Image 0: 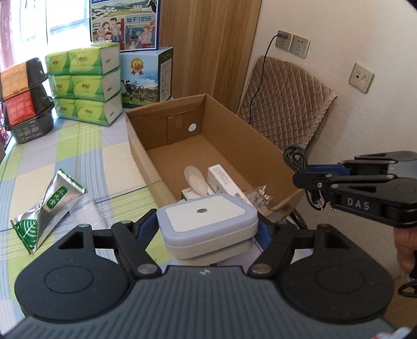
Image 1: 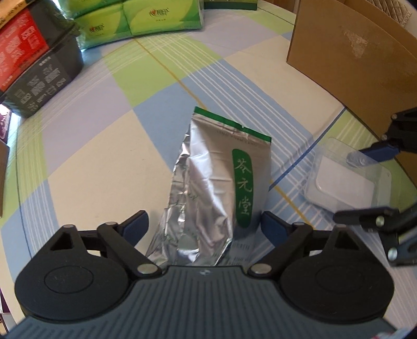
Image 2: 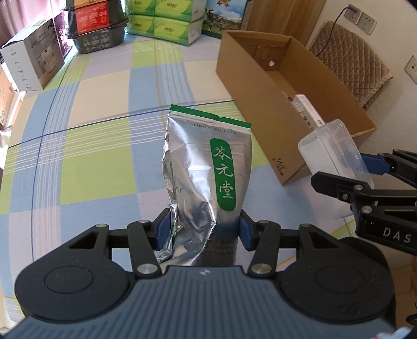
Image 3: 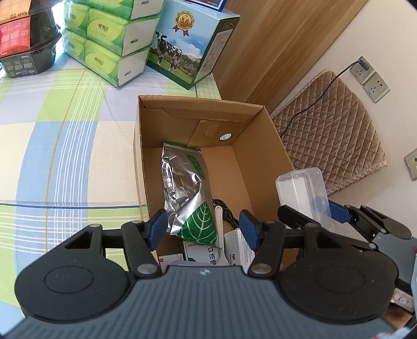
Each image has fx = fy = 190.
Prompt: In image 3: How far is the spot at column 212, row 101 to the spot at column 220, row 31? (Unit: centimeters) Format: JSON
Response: {"answer_cm": 19.9}

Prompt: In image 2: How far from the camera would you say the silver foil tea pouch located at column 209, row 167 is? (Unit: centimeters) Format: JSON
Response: {"answer_cm": 13.6}

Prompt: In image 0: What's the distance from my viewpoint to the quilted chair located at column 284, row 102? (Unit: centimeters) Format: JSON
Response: {"answer_cm": 74.1}

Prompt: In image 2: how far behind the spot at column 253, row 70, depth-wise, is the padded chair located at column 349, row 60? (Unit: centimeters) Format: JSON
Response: {"answer_cm": 26.3}

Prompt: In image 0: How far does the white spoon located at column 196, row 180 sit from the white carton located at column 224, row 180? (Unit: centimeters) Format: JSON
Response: {"answer_cm": 6.0}

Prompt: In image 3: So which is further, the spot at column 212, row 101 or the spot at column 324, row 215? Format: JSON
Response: {"answer": "spot at column 212, row 101"}

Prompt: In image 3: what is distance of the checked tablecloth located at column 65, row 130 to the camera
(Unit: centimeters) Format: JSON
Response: {"answer_cm": 29.8}

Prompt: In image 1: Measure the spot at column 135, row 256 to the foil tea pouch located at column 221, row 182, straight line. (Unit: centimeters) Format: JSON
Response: {"answer_cm": 7.2}

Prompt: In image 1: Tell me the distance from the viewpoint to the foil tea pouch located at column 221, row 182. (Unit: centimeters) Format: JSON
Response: {"answer_cm": 12.2}

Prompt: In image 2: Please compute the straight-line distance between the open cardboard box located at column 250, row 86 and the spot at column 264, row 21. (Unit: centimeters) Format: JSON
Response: {"answer_cm": 61.7}

